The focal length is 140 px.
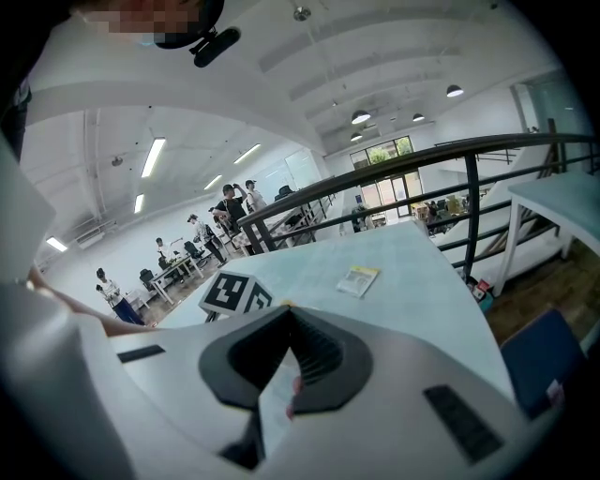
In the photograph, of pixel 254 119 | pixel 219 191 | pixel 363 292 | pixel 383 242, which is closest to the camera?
pixel 363 292

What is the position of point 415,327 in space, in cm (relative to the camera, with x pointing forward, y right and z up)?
(18.6, 22.1, -16.2)

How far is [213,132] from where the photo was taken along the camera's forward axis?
2834mm

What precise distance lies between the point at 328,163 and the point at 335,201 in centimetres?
191.3

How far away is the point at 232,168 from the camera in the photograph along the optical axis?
16.221 ft

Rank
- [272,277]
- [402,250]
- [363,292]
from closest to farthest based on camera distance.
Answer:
[363,292]
[402,250]
[272,277]

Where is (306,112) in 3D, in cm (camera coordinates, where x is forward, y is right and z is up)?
(336.1, 35.2, 372.8)

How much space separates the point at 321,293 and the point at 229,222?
7.875ft

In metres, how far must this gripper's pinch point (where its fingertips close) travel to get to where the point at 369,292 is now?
0.29

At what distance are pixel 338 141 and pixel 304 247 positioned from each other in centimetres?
569.8

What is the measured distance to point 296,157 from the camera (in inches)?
167.06

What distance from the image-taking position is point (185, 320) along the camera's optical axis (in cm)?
50.7

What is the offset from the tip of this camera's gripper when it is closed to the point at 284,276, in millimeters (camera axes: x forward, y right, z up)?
(452, -32, -97)

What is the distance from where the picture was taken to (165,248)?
11.262 ft

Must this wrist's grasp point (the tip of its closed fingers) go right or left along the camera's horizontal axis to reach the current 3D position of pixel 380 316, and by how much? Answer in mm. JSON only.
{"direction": "right", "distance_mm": 185}

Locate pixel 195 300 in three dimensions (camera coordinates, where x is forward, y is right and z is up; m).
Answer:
(0.655, -0.542, -0.341)

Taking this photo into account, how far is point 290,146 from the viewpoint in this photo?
4210mm

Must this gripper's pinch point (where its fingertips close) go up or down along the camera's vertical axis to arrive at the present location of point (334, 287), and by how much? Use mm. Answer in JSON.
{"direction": "down", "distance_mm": 88}

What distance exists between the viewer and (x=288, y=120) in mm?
2407

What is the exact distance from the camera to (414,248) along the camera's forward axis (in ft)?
1.18

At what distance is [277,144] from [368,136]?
340.8 centimetres

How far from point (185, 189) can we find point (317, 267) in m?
5.93

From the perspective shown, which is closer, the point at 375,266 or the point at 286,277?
the point at 375,266

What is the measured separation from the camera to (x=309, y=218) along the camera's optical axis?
231.5cm

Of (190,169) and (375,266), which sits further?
(190,169)

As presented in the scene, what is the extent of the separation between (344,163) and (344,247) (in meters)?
5.63
